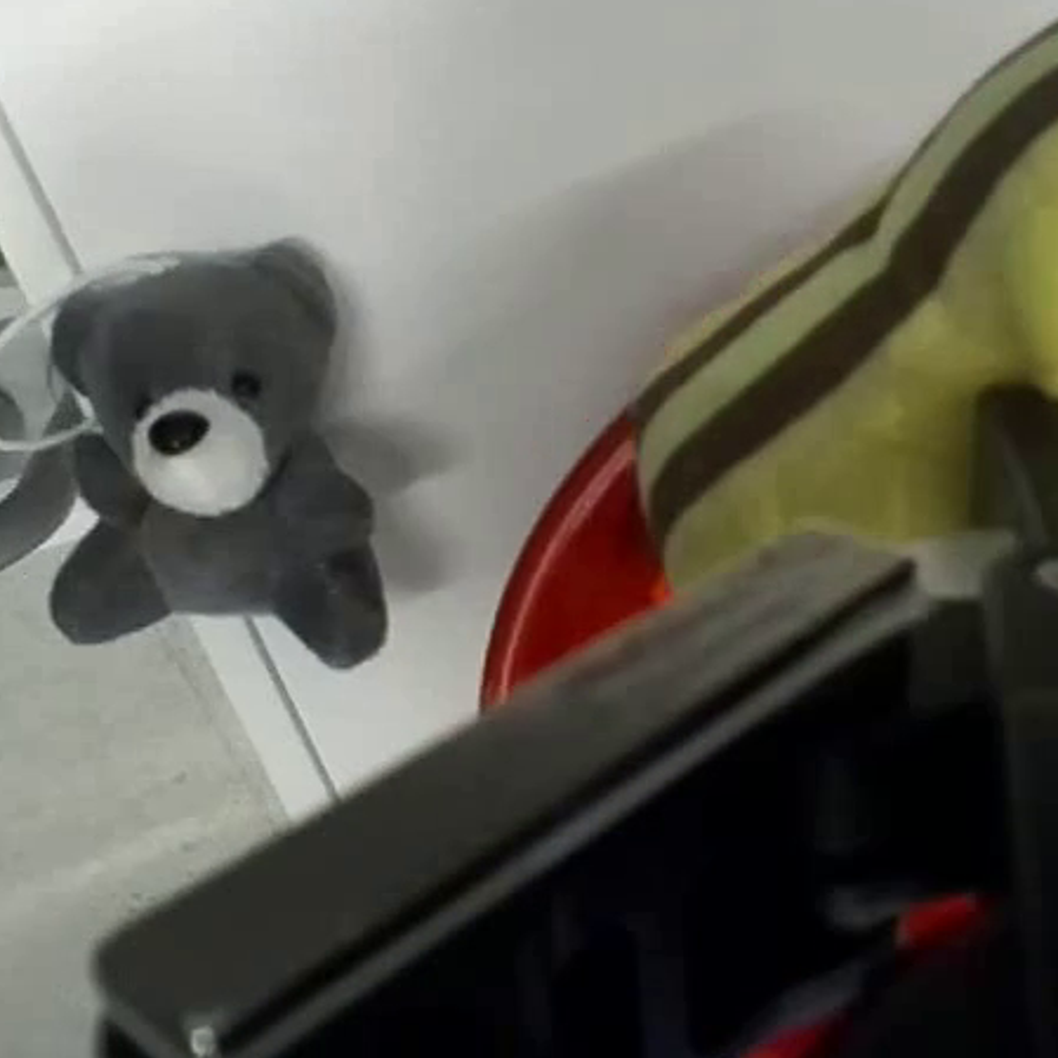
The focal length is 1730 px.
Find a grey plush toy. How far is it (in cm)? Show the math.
Position in the image: (196, 342)
Endpoints: (217, 255), (217, 611)
Apparent size = 611 - 255 = 356 px
Physical size ~ 5.6 cm
Depth = focal length * physical size / apparent size = 1730 * 5.6 / 356 = 27.2 cm
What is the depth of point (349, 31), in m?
0.272
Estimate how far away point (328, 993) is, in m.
0.086
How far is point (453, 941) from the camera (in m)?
0.090
